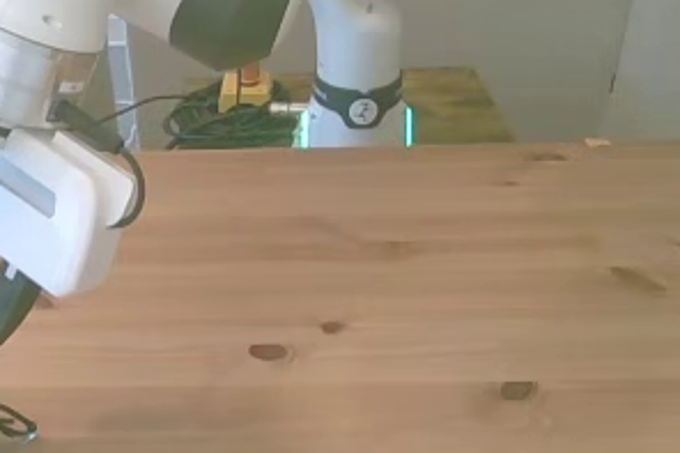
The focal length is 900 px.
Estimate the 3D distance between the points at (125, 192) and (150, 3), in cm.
12.1
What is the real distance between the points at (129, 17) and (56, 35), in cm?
9.2
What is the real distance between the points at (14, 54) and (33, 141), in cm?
4.9
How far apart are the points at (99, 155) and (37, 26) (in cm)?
7.4
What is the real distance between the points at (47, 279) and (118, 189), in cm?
6.4
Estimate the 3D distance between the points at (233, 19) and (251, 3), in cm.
1.4
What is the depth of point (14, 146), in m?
0.487
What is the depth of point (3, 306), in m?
0.524
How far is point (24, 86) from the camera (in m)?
0.466
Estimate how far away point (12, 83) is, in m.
0.464
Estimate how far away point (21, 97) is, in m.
0.469
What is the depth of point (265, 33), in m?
0.526
